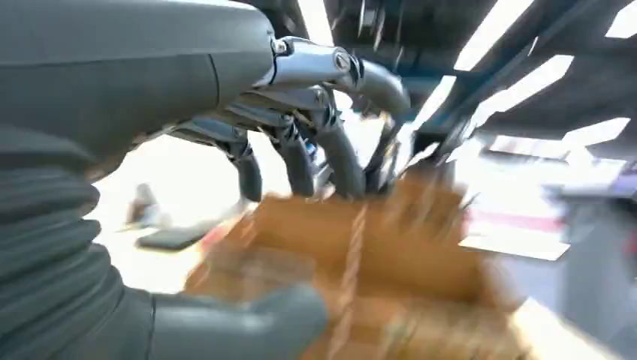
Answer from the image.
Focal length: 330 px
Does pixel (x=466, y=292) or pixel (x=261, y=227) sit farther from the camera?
pixel (x=261, y=227)
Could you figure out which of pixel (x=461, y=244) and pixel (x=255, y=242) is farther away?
pixel (x=255, y=242)
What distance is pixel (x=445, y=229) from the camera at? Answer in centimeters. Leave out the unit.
25.5
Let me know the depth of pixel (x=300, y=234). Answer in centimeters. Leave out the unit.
28.6
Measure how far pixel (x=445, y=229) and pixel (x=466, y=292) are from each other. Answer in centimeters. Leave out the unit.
5.2
